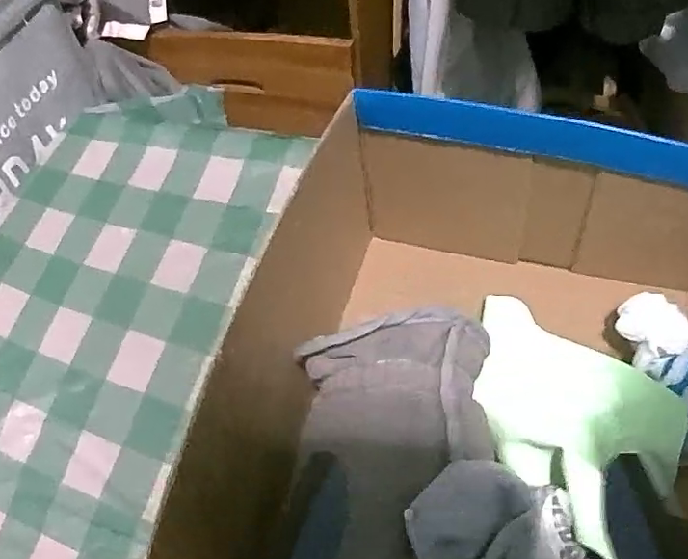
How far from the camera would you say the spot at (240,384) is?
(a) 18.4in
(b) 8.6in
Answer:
(b) 8.6in
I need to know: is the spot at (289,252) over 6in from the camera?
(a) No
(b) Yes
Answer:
(b) Yes
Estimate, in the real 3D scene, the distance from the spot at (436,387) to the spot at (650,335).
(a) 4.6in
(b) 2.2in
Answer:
(a) 4.6in
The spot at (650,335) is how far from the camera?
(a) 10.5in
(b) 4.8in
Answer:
(a) 10.5in
